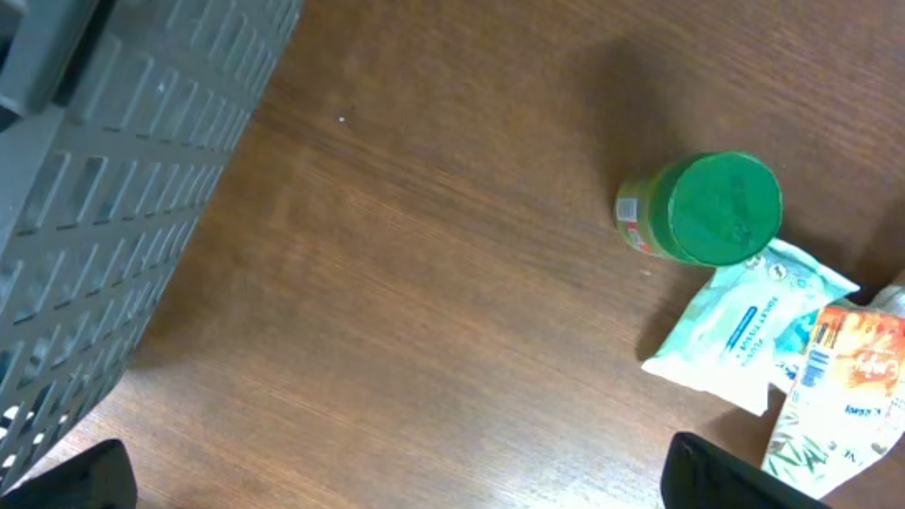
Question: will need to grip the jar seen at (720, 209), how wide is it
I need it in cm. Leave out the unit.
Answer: 6.2

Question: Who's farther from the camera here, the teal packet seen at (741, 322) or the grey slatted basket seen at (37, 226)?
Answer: teal packet

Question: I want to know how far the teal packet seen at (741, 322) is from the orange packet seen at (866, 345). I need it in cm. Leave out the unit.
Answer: 7.6

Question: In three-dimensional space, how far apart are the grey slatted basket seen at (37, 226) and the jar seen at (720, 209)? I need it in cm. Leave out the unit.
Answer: 32.2

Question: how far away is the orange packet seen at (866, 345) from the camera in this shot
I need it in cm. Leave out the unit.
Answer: 34.4

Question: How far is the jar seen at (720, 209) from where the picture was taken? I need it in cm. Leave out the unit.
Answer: 30.2

